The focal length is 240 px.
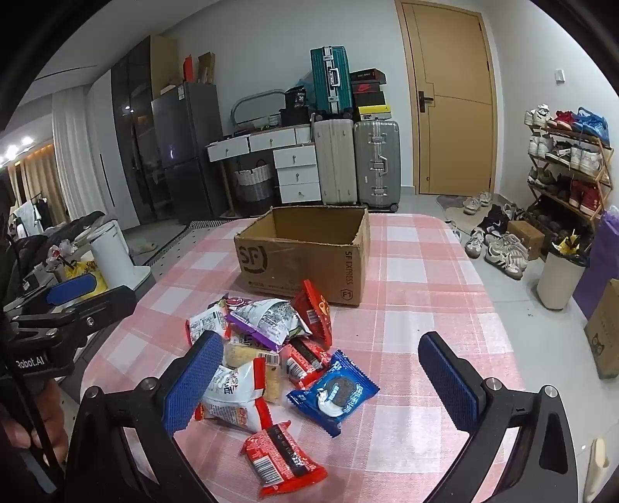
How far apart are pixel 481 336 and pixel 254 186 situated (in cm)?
226.6

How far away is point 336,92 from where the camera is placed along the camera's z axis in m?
1.623

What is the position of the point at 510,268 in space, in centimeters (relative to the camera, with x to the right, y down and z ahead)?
(113.7, 0.9, 108.0)

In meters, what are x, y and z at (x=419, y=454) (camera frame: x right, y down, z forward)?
(0.104, 0.197, 0.174)

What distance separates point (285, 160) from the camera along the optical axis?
1985mm

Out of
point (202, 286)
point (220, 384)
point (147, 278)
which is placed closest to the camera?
point (220, 384)

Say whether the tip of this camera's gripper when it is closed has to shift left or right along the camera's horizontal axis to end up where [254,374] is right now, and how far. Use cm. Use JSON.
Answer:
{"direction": "left", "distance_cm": 6.9}

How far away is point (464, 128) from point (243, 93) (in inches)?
96.91

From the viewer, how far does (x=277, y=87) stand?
1966mm

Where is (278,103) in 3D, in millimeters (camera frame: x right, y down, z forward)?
(-436, -1712, 2033)

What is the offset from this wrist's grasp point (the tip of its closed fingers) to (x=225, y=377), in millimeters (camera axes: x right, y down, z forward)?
(-99, 78, 84)

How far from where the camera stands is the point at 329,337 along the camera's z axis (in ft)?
1.028

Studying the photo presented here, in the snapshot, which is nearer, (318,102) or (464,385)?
(464,385)

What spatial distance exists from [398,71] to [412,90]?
26.0 centimetres

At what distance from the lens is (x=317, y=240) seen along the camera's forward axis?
53.0 cm

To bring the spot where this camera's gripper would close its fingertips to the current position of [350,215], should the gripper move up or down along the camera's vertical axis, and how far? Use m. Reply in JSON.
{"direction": "up", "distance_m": 0.143}

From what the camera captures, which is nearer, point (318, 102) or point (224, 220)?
point (318, 102)

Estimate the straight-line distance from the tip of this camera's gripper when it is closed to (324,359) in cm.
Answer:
16.9

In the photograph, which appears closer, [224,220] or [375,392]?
[375,392]

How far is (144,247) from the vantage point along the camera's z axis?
83.15 inches

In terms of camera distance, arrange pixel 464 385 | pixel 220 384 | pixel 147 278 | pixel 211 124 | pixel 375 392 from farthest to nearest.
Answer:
pixel 211 124 > pixel 147 278 > pixel 375 392 > pixel 220 384 > pixel 464 385

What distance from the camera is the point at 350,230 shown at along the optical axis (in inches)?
19.63

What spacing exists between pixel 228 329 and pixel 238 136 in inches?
85.94

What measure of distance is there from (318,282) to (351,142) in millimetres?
1793

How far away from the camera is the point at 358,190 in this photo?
2044mm

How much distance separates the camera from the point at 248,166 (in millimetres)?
2191

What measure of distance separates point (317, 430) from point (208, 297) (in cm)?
33.9
